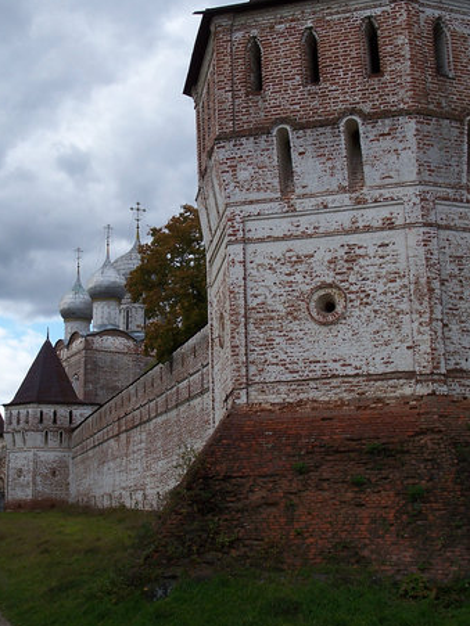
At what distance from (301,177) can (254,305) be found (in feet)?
6.42

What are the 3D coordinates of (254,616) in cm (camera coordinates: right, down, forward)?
(21, 328, 1048)

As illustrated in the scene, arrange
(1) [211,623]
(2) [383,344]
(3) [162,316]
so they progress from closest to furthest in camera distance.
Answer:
(1) [211,623]
(2) [383,344]
(3) [162,316]

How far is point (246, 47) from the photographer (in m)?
14.4

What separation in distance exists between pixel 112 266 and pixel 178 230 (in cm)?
2980

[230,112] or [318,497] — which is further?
[230,112]

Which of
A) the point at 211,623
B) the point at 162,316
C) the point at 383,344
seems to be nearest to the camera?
the point at 211,623

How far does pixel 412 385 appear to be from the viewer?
41.1 ft

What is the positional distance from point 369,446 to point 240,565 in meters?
2.16

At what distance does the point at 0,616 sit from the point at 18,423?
31.1m

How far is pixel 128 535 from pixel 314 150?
31.7 ft

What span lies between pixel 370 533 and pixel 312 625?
1511mm

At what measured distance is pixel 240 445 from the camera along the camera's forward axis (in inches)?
490

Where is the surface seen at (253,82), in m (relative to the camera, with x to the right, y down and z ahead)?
(0.27, -3.46, 14.27)

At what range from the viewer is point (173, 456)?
25.9 m

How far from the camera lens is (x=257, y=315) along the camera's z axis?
13421mm

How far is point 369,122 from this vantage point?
1340 cm

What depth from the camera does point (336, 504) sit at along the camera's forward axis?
458 inches

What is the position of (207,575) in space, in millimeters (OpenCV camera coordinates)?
(-327, 3059, 11284)

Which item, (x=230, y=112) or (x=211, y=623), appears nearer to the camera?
(x=211, y=623)

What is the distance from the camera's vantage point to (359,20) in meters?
13.8

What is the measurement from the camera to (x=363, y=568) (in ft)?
36.1

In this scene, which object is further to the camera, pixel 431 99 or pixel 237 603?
pixel 431 99
